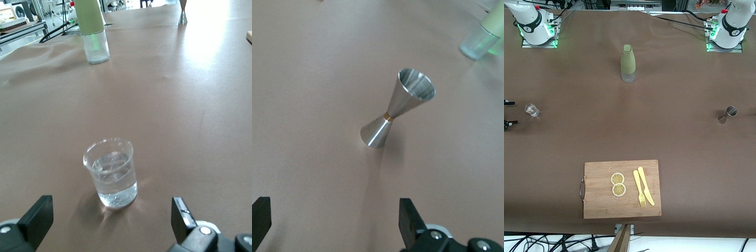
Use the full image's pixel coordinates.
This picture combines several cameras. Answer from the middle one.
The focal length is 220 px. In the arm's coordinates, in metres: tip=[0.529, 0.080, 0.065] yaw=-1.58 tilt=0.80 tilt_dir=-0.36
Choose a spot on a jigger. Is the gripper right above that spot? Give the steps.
Jigger: at (395, 111)
Spot straight below the gripper: (314, 224)
Gap right in the image: about 0.080 m
Gap up in the image: about 0.121 m
Image right, in the arm's axes = (cos(yaw), sin(yaw)) = (cos(-1.58), sin(-1.58)) = (-0.009, -1.000)
Image up, in the arm's axes = (-sin(yaw), cos(yaw)) = (1.000, -0.009)
Move = gap right * image right + gap up * image up = 0.080 * (-0.009, -1.000) + 0.121 * (1.000, -0.009) = (0.120, -0.081) m
Target = tip + move = (0.529, 0.080) + (0.120, -0.081) = (0.649, -0.001) m
Distance to move = sqrt(0.120^2 + (-0.081)^2) = 0.145 m
Lined up (within 0.02 m)? 0.145 >= 0.02, so no
